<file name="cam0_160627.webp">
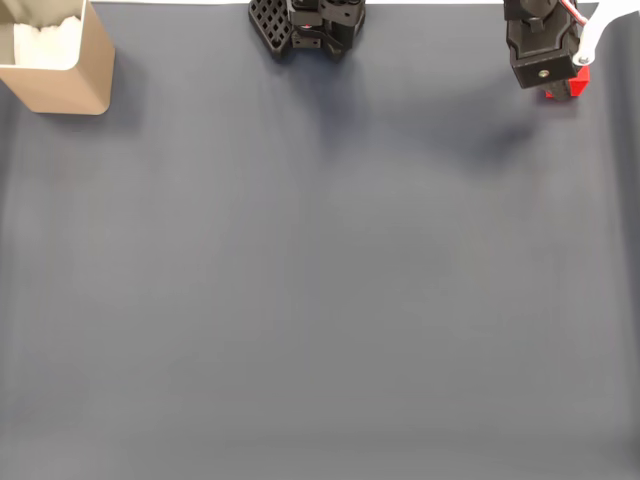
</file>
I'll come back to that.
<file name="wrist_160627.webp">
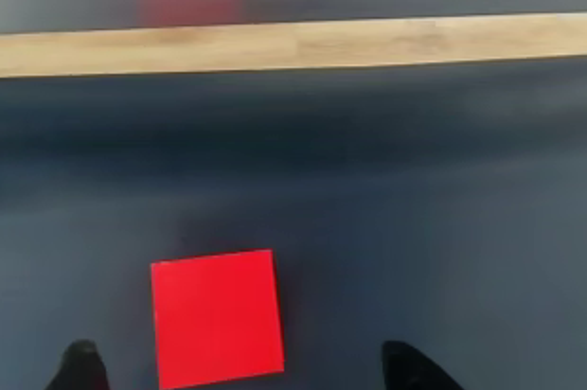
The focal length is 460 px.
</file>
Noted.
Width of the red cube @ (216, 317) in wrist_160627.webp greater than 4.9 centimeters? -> no
